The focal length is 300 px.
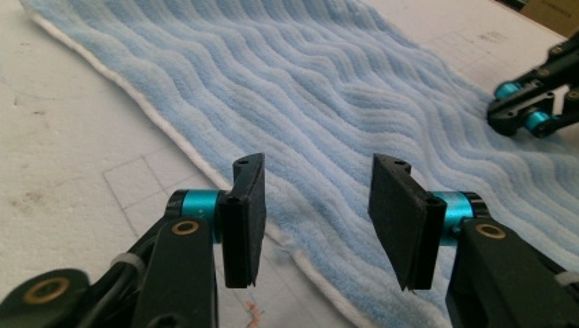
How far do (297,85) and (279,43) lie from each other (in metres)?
0.053

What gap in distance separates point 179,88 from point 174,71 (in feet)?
0.057

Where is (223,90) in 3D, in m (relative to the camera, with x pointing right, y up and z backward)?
(-0.045, 0.050, -0.201)

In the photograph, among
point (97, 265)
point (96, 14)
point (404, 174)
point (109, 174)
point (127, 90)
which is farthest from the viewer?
point (96, 14)

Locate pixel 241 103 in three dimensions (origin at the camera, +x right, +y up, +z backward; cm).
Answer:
(-3.2, 4.0, -19.7)

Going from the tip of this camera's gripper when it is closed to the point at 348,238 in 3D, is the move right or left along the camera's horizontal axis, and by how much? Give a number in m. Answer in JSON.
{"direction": "right", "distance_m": 0.021}

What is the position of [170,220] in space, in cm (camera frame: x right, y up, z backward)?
(-2.8, -1.3, -6.9)

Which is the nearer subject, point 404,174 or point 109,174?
point 404,174

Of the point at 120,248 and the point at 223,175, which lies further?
the point at 223,175

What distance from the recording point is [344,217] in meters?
0.159

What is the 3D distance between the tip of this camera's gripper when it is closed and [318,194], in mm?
51

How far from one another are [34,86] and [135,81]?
2.07 inches

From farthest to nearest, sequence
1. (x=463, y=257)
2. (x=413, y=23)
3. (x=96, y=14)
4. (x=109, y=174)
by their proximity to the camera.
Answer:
(x=413, y=23) > (x=96, y=14) > (x=109, y=174) > (x=463, y=257)

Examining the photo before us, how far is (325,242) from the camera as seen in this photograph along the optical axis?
0.484 ft

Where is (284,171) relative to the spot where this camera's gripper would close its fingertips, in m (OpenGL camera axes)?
(-0.012, 0.003, -0.055)

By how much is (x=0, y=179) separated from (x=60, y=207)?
31 mm

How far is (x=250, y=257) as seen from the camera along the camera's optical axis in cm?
7.7

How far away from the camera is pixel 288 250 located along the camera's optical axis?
14.1cm

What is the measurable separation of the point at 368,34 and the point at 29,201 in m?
0.277

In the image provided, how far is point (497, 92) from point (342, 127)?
14.8cm

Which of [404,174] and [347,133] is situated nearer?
[404,174]

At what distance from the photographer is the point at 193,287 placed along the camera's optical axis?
0.167 feet

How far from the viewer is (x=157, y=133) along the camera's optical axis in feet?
0.548

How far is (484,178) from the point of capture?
0.197m

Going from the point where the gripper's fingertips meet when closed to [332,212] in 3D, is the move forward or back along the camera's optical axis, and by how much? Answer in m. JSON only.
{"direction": "forward", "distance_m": 0.046}

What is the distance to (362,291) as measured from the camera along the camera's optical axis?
0.136m

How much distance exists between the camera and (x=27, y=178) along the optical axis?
0.444 ft
